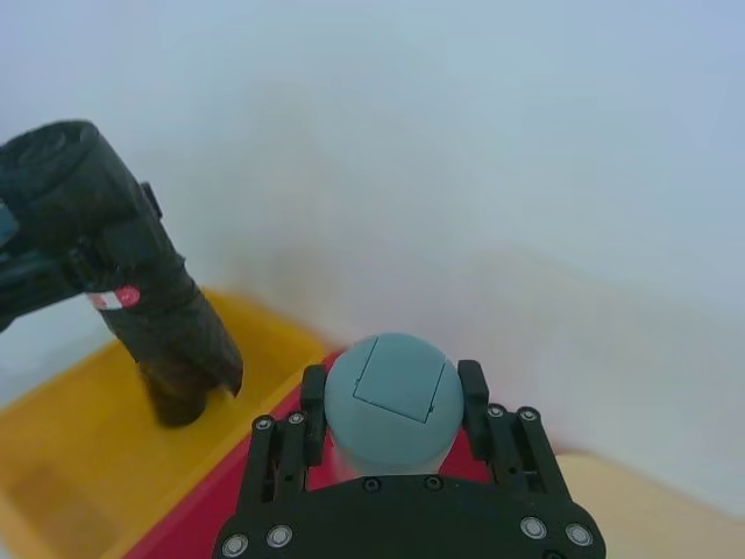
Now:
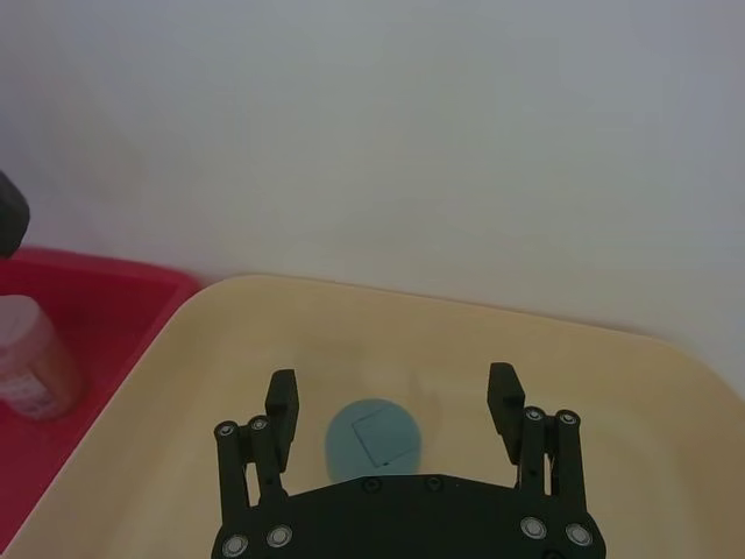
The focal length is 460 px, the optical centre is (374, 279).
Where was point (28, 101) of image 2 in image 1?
[440, 268]
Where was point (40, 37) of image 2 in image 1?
[484, 233]
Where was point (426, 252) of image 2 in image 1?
out of view
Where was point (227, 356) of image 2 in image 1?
hidden
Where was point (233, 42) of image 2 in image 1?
[686, 285]
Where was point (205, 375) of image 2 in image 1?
hidden
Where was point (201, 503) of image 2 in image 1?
out of view
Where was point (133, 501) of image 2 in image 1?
out of view
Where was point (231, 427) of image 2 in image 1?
on the gripper
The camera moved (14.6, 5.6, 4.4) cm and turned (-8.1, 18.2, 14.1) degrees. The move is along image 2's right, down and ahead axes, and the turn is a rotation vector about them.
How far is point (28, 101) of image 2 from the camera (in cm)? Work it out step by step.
Match in image 1: (440, 268)
Lens distortion: small
Corrected for the turn = (440, 268) rotated by (8.1, -18.2, -14.1) degrees = (281, 204)
Disparity in x = 281 - 28 = 253 px
Pixels from centre = 281 - 374 = -93 px
Depth = (focal length × move right - pixels from centre × move ahead) / disparity = (460 × 14.6 - (-93) × 4.4) / 253 = (6716 - (-409.2)) / 253 = 7125.2 / 253 = 28.2 cm
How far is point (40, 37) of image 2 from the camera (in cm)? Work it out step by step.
Match in image 1: (484, 233)
Lens distortion: small
Corrected for the turn = (484, 233) rotated by (8.1, -18.2, -14.1) degrees = (315, 160)
Disparity in x = 315 - 40 = 275 px
Pixels from centre = 315 - 374 = -59 px
Depth = (focal length × move right - pixels from centre × move ahead) / disparity = (460 × 14.6 - (-59) × 4.4) / 275 = (6716 - (-259.6)) / 275 = 6975.6 / 275 = 25.4 cm
